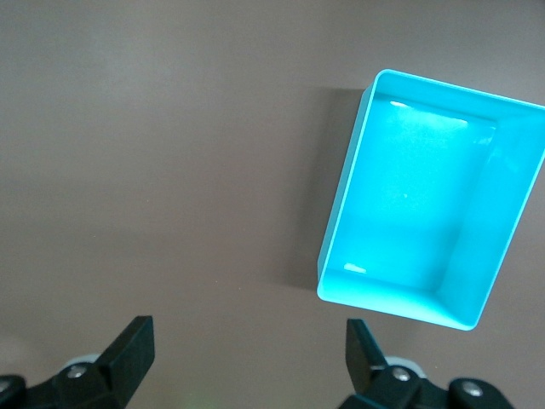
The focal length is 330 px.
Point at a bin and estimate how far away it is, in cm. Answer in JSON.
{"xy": [479, 248], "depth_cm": 50.0}
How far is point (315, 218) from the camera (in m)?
0.55
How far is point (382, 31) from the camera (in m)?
0.48
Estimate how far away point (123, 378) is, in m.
0.12
